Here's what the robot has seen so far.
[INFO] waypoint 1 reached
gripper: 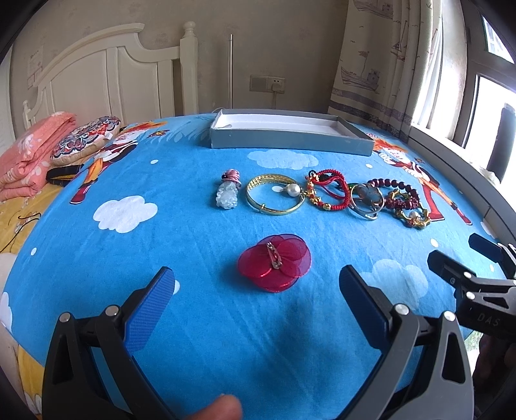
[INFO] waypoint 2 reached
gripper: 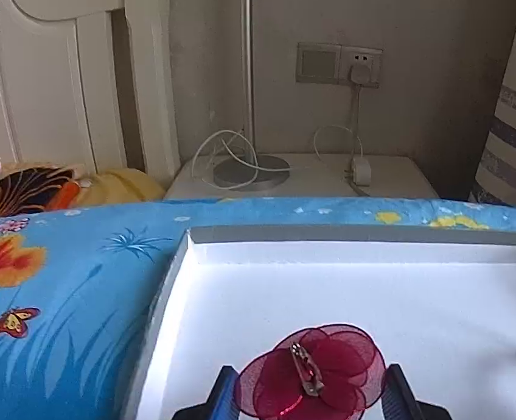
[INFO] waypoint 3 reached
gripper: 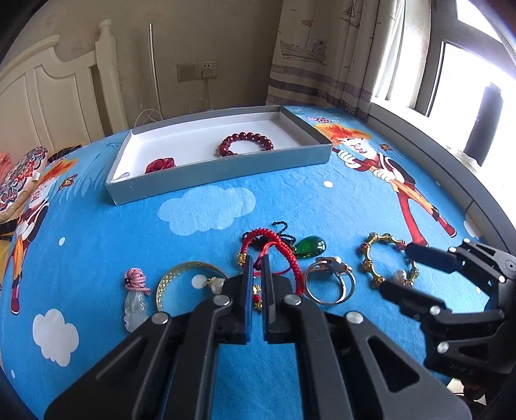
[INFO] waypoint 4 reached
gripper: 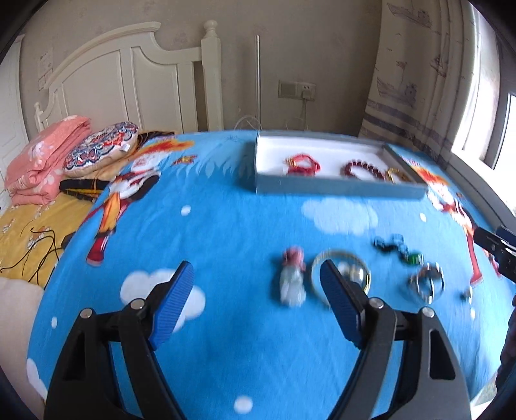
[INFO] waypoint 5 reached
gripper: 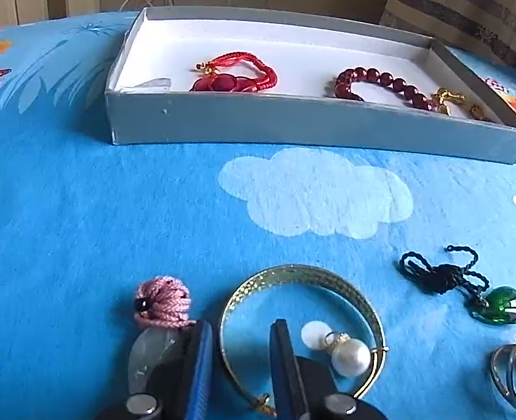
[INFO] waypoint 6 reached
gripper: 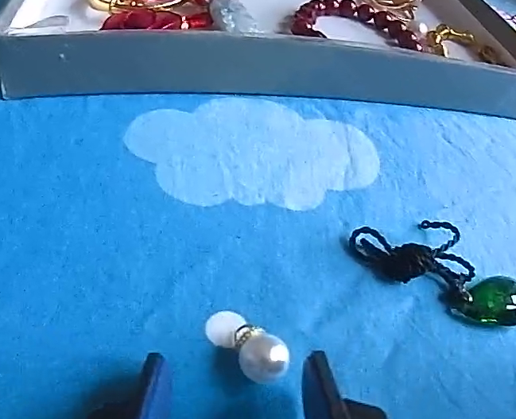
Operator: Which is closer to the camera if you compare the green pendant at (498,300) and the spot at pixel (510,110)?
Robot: Closer: the green pendant at (498,300)
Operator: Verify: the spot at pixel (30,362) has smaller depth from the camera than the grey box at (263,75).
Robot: yes
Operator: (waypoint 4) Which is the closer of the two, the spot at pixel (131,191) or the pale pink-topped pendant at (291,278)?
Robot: Pretty sure it's the pale pink-topped pendant at (291,278).
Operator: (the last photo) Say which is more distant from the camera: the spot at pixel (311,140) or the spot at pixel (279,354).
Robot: I think the spot at pixel (311,140).
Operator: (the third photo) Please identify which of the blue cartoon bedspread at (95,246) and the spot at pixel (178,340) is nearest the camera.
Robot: The spot at pixel (178,340) is closer to the camera.
